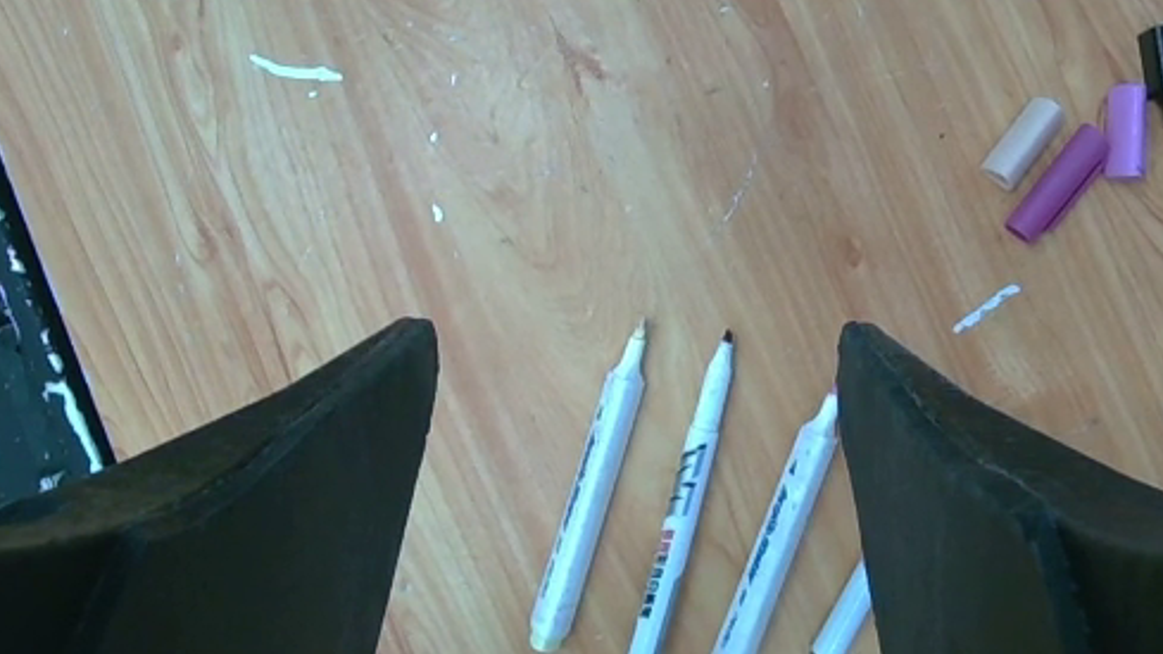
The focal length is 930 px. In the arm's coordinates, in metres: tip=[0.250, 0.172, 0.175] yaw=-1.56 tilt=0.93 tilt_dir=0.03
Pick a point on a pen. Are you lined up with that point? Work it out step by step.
Pen: at (683, 514)
Going straight down, the gripper lands at: (664, 316)
Error right in the image: about 0.006 m
Error up in the image: about -0.063 m
Image right, in the arm's axes = (cos(yaw), sin(yaw)) = (cos(-1.56), sin(-1.56)) = (0.011, -1.000)
Image up, in the arm's axes = (-sin(yaw), cos(yaw)) = (1.000, 0.011)
Move = error right * image right + error up * image up = 0.006 * (0.011, -1.000) + (-0.063) * (1.000, 0.011) = (-0.063, -0.007) m
Target = tip + move = (0.250, 0.172) + (-0.063, -0.007) = (0.187, 0.165) m
Length of the move = sqrt((-0.063)^2 + (-0.007)^2) = 0.063 m
Lined up (within 0.02 m)? 0.063 >= 0.02, so no
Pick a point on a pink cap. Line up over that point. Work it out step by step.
Pink cap: at (1069, 177)
Going straight down, the gripper lands at: (664, 316)
Error right in the image: about 0.130 m
Error up in the image: about 0.046 m
Image right, in the arm's axes = (cos(yaw), sin(yaw)) = (cos(-1.56), sin(-1.56)) = (0.011, -1.000)
Image up, in the arm's axes = (-sin(yaw), cos(yaw)) = (1.000, 0.011)
Move = error right * image right + error up * image up = 0.130 * (0.011, -1.000) + 0.046 * (1.000, 0.011) = (0.047, -0.129) m
Target = tip + move = (0.250, 0.172) + (0.047, -0.129) = (0.297, 0.043) m
Length of the move = sqrt(0.047^2 + (-0.129)^2) = 0.137 m
Lined up already (within 0.02 m)? 0.137 >= 0.02, so no
